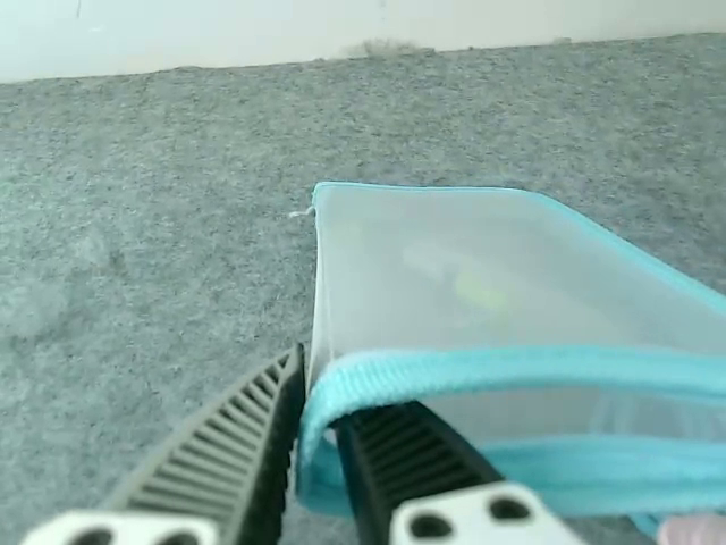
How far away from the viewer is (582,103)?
12.52 inches

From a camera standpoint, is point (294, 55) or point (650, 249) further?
point (294, 55)

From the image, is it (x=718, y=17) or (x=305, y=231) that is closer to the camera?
(x=305, y=231)

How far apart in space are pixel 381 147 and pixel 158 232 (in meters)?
0.134

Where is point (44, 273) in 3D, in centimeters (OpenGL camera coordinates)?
(-15.6, 0.1, -25.4)

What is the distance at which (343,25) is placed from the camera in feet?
1.238

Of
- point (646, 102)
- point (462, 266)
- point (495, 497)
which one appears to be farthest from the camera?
point (646, 102)

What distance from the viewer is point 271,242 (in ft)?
0.848

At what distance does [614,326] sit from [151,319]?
0.659 feet

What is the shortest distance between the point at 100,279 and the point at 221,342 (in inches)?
2.94

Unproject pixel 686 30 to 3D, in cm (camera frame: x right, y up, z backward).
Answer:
(24.7, 18.6, -38.7)

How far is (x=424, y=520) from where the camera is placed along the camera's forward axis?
75mm

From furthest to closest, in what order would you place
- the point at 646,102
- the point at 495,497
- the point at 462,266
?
the point at 646,102 → the point at 462,266 → the point at 495,497

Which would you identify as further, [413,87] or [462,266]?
[413,87]

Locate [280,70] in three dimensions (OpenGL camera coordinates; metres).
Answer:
(-0.055, 0.141, -0.355)

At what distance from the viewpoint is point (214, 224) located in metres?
0.268

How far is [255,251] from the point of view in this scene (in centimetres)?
25.6

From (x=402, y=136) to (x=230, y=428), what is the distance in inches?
9.56

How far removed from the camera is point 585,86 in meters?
0.328

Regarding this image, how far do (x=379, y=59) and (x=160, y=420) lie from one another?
275mm

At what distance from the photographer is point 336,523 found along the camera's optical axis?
182 mm

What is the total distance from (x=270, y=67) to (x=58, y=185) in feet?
0.517

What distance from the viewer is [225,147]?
0.306 m
